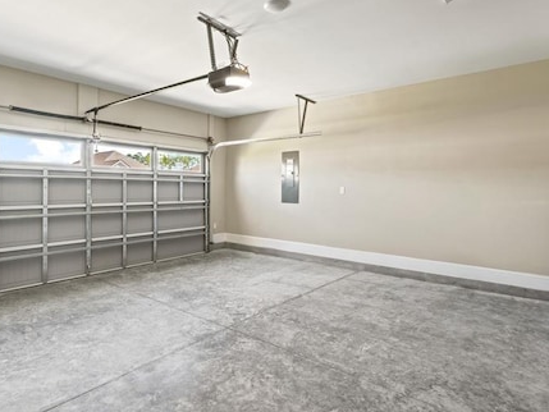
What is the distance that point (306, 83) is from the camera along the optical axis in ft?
17.7

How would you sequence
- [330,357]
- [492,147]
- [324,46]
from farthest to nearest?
[492,147] → [324,46] → [330,357]

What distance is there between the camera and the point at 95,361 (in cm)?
278

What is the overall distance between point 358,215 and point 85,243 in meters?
4.63

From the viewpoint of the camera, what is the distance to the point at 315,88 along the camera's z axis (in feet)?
18.7

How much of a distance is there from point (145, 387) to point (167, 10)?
3.17 m

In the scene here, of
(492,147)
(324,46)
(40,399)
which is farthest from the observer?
(492,147)

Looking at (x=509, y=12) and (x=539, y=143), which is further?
(x=539, y=143)

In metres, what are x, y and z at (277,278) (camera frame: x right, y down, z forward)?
(0.01, 1.12, 5.50)

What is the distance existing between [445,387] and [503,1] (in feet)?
10.6

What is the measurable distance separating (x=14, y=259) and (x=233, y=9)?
4.38 metres

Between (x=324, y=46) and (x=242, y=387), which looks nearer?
(x=242, y=387)

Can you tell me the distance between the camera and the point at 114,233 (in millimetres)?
5857

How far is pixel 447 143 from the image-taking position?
17.3 ft

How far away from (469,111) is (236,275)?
4269 millimetres

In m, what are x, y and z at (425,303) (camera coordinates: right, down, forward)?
(1.81, 1.17, 4.40)

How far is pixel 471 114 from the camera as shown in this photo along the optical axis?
507cm

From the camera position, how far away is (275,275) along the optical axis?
566 centimetres

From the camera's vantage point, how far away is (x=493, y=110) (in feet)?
16.1

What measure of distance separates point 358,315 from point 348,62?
316 centimetres

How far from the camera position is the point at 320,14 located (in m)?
3.21

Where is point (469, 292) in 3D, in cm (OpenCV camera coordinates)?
(260, 115, 492)

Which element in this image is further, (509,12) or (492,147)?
(492,147)
